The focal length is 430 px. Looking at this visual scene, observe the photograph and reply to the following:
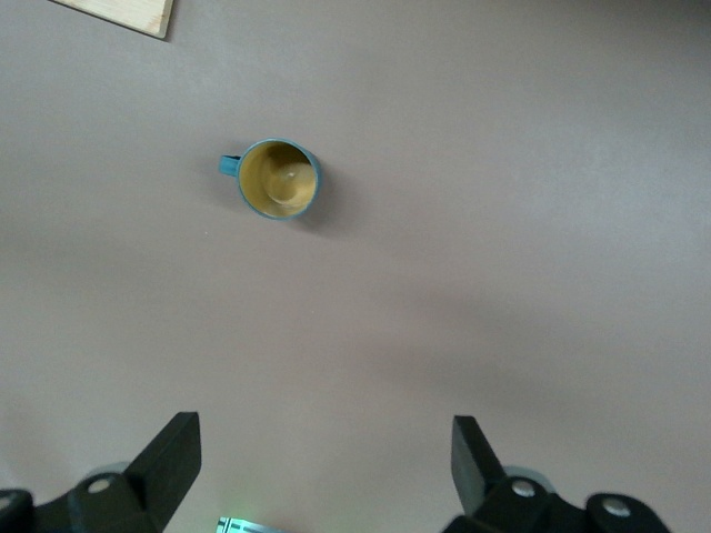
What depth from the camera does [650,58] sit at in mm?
499

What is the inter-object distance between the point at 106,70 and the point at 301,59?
0.23 m

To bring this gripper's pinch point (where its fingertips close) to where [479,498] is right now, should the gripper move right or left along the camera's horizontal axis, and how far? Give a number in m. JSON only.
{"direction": "right", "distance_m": 0.043}

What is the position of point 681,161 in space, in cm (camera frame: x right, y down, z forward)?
(40.1, -13.2, 52.8)

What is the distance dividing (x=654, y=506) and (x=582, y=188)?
1.668 feet

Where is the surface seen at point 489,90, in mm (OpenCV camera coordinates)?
(155, -211, 507)

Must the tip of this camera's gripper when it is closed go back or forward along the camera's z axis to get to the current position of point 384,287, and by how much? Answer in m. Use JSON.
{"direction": "forward", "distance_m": 0.401}

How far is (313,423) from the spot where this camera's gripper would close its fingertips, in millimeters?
480

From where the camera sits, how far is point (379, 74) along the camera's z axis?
0.50m

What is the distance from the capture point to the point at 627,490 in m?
0.64

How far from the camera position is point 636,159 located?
0.53 meters

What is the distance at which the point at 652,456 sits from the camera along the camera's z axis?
2.065 feet

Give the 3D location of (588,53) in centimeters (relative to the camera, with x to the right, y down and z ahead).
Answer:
(26.9, -25.1, 49.8)

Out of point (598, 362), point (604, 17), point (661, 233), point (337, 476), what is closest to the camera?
point (604, 17)

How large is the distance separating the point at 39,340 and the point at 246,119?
41.3 centimetres

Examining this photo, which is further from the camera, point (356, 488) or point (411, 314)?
point (356, 488)

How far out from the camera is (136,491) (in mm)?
112

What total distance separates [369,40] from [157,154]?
0.29 metres

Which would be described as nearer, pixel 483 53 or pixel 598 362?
pixel 483 53

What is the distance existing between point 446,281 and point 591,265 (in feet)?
0.63

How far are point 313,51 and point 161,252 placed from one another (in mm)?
312

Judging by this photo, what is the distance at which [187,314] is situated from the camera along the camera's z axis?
57.3 centimetres

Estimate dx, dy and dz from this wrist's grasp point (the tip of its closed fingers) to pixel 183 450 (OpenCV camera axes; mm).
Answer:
(-45, -1, -27)

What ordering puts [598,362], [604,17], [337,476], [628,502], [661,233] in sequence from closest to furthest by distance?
[628,502]
[604,17]
[661,233]
[598,362]
[337,476]

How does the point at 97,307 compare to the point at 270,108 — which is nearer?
the point at 270,108

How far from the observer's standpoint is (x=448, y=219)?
54.4 centimetres

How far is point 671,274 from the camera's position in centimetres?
56.3
